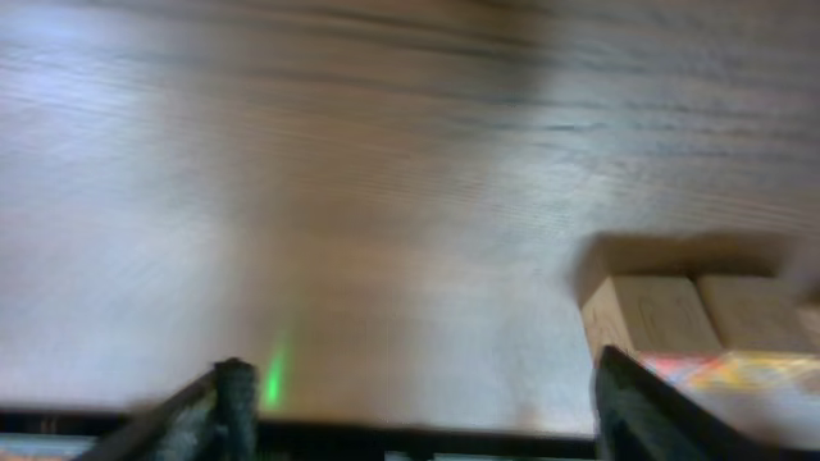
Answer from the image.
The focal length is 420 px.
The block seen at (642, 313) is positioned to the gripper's right.
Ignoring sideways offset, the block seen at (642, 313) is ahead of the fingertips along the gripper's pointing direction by 4.5 cm.
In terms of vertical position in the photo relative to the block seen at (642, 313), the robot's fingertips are further down.
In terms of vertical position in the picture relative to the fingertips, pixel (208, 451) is further down.
